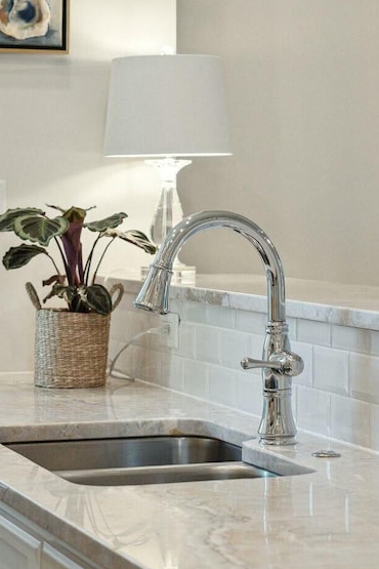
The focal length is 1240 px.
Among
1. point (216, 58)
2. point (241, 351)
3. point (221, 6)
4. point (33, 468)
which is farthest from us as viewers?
point (221, 6)

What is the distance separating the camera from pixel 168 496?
1.54m

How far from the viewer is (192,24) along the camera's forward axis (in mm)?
3258

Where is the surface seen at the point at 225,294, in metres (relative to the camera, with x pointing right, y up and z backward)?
(0.07, -0.02, -2.32)

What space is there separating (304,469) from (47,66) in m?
1.50

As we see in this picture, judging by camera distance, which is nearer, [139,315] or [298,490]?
[298,490]

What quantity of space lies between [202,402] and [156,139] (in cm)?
61

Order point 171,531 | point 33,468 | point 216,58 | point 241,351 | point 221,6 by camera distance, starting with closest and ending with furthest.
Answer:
point 171,531
point 33,468
point 241,351
point 216,58
point 221,6

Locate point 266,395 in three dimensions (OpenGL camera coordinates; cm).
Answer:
(12, -17, -194)

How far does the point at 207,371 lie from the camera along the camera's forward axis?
7.97 feet

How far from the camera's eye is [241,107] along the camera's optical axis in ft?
10.8

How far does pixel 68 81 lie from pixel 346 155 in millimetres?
857

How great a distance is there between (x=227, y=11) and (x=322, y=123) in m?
0.40

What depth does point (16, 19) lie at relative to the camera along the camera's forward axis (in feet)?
9.47

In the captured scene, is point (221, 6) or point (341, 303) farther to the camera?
point (221, 6)

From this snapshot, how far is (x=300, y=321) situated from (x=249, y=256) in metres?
1.22

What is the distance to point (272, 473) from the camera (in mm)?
1850

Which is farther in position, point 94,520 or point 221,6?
point 221,6

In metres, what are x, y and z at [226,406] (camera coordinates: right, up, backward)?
(0.07, -0.23, -2.33)

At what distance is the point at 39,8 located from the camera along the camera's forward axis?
9.51 feet

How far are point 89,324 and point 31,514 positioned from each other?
3.71 ft

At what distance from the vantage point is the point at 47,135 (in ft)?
9.67

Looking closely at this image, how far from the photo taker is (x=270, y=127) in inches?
131
